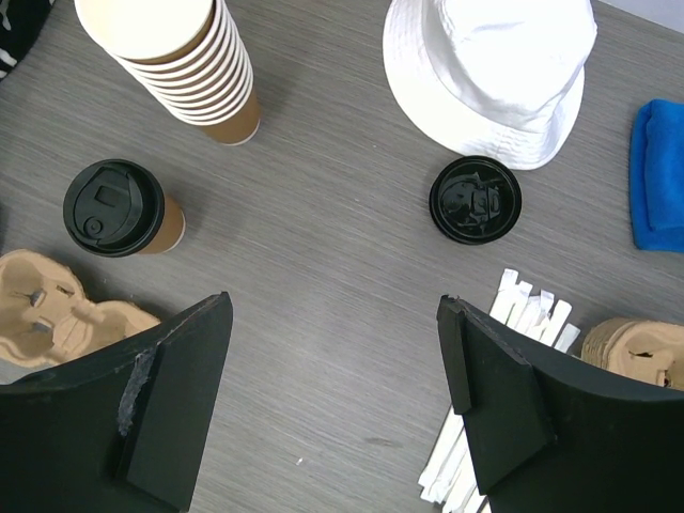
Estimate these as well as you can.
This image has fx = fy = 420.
A hand sweeping in sideways from the left side of the frame would come level with which one first, the brown pulp cup carrier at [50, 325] or the black lid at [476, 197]?
the brown pulp cup carrier
If you guide a person sharing the camera's view toward the black lid by clock directions, with 12 straight ahead, is it closer to 9 o'clock or 3 o'clock?
3 o'clock
If someone looks at a mirrored copy of this photo, which side, right or left, should they search for the brown pulp cup carrier?
right
